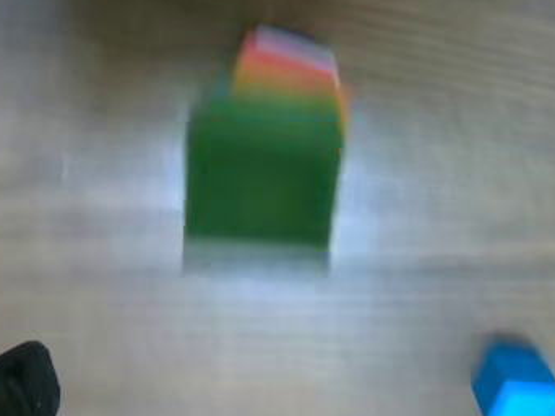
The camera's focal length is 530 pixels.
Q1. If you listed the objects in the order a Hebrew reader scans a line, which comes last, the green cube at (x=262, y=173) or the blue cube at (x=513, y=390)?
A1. the green cube

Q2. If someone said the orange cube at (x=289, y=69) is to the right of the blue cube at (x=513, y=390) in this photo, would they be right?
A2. no

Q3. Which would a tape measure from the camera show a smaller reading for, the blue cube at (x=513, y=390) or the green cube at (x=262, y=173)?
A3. the green cube

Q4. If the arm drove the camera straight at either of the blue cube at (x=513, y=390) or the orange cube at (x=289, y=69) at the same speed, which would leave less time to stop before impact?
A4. the orange cube

